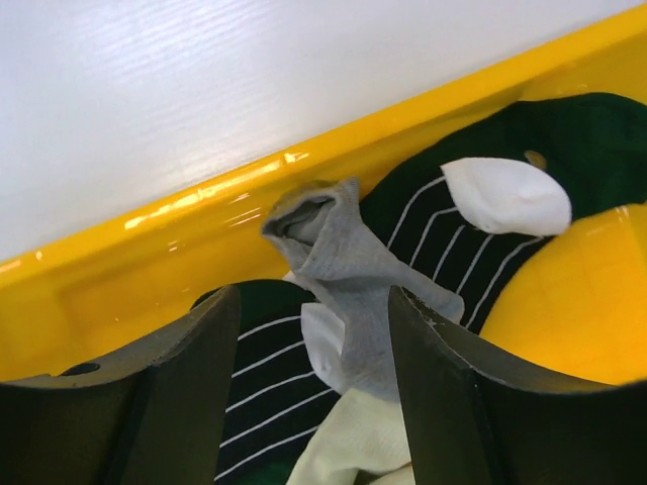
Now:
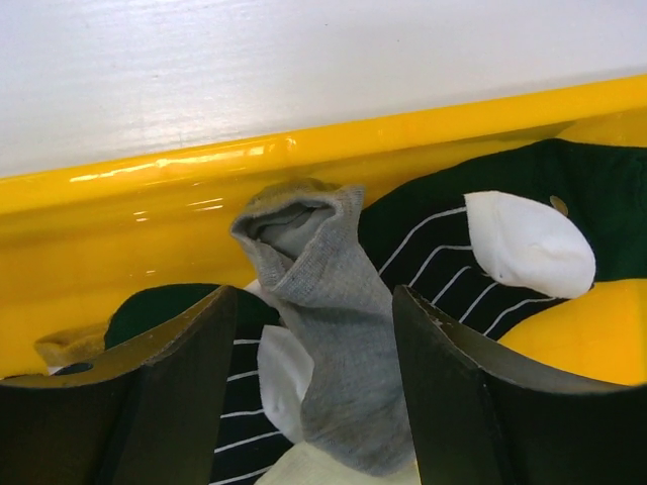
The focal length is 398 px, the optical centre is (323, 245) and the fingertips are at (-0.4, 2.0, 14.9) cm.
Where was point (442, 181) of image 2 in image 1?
[426, 158]
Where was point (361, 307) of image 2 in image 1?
[373, 273]
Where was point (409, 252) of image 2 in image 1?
[410, 222]
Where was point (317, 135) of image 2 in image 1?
[308, 146]
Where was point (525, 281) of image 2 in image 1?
[508, 227]
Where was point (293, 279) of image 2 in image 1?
[314, 260]
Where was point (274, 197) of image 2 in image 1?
[289, 201]
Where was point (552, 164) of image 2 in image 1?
[521, 123]
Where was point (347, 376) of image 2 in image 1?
[376, 333]
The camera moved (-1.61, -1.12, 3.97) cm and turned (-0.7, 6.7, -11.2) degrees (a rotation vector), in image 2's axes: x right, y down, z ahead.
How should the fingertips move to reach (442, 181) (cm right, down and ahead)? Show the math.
Same point in image 1: (426, 158)
Lens distortion: small
Without the rotation = (426, 158) rotated by (0.7, -6.7, 11.2) degrees = (393, 172)
Shift in x = 393 - 442 = -49 px
Pixels from centre = 393 - 323 = 70 px
Depth = (focal length * move right - pixels from centre * move ahead) / shift = (398 * (-1.61) - 70 * 3.97) / (-49) = (-640.78 - 277.9) / (-49) = -918.68 / (-49) = 18.7 cm
Right of the camera = (x - centre x) * depth / focal length = (442 - 323) * 18.7 / 398 = 5.6 cm
Down from the camera = (y - centre y) * depth / focal length = (181 - 245) * 18.7 / 398 = -3.0 cm
Offset = (right, down, depth) - fingertips = (5.6, -3.0, 18.7) - (-0.4, 2.0, 14.9) = (6.0, -5.0, 3.8) cm
If I closed now, would that point be between the fingertips? no
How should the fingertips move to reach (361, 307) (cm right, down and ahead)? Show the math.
Same point in image 1: (373, 273)
Lens distortion: small
Without the rotation = (373, 273) rotated by (0.7, -6.7, 11.2) degrees = (321, 273)
Shift in x = 321 - 361 = -40 px
Pixels from centre = 321 - 323 = -2 px
Depth = (focal length * move right - pixels from centre * move ahead) / shift = (398 * (-1.61) - (-2) * 3.97) / (-40) = (-640.78 - (-7.94)) / (-40) = -632.84 / (-40) = 15.8 cm
Right of the camera = (x - centre x) * depth / focal length = (361 - 323) * 15.8 / 398 = 1.5 cm
Down from the camera = (y - centre y) * depth / focal length = (307 - 245) * 15.8 / 398 = 2.5 cm
Offset = (right, down, depth) - fingertips = (1.5, 2.5, 15.8) - (-0.4, 2.0, 14.9) = (1.9, 0.5, 0.9) cm
If I closed now, would that point be between the fingertips? yes
